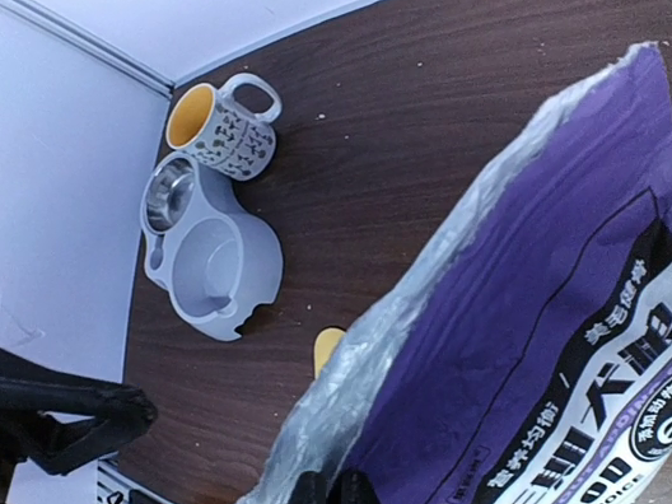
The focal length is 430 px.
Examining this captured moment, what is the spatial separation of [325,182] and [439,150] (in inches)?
5.49

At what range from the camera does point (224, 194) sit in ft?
1.828

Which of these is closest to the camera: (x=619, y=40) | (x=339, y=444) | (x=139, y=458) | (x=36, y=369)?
(x=339, y=444)

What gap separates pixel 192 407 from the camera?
0.523 metres

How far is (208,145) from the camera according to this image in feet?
1.555

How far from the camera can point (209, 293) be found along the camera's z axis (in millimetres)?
540

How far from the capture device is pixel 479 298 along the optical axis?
0.095 metres

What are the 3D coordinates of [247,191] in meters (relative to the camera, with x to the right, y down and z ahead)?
(-0.117, -0.080, 0.563)

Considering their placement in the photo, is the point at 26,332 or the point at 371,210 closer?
the point at 371,210

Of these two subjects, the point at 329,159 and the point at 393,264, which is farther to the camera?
the point at 329,159

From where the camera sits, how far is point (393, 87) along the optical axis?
477 mm

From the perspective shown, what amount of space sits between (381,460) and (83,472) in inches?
29.82

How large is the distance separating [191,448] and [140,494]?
0.152m

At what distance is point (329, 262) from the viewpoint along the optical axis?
46.5 cm

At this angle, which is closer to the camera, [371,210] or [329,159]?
[371,210]

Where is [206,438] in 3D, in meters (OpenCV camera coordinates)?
(-0.164, 0.237, 0.498)

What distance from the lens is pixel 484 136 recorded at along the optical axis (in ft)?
1.323

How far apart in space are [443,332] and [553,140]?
0.047 metres

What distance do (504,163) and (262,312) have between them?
0.442m

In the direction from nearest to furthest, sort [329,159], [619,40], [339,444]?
[339,444] → [619,40] → [329,159]

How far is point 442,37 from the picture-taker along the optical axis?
0.458m

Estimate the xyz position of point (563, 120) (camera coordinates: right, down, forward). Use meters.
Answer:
(0.046, -0.027, 0.076)

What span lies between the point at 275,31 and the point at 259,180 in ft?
0.904
